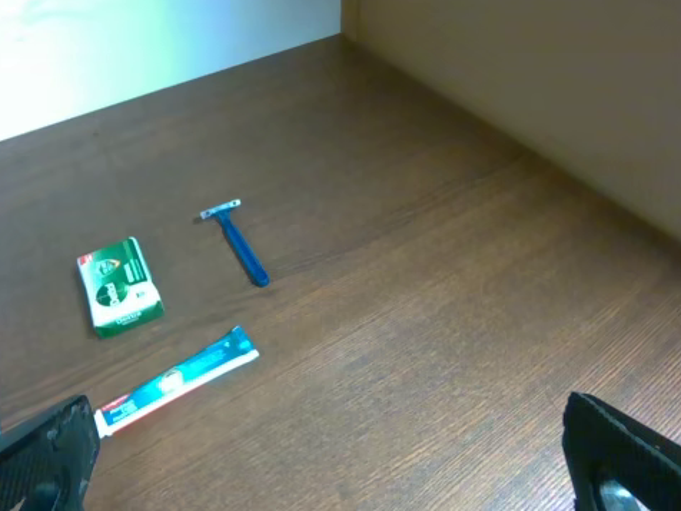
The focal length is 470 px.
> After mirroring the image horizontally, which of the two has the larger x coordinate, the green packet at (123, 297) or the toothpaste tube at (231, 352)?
the green packet
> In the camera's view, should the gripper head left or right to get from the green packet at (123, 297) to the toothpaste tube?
right
